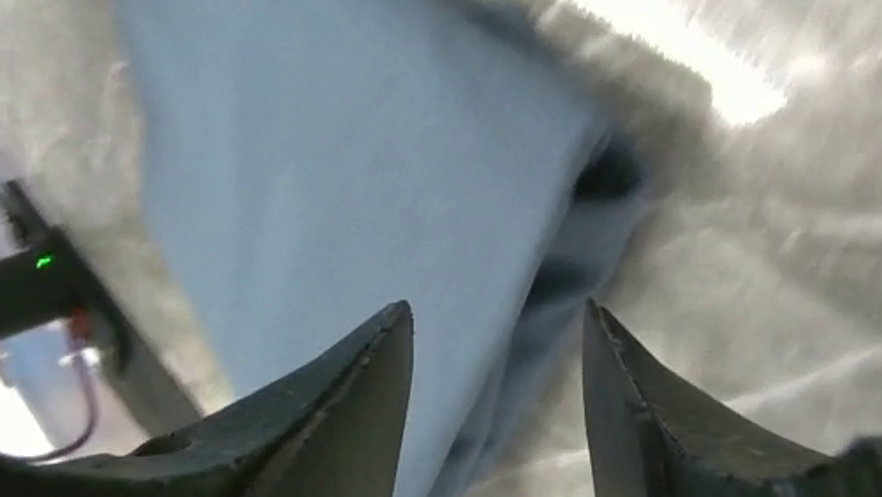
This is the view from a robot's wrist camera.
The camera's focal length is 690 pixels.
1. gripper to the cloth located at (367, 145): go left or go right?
Left
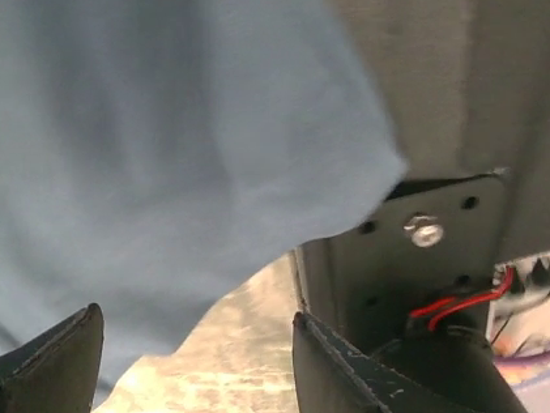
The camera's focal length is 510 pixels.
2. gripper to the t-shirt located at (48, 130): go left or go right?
Left
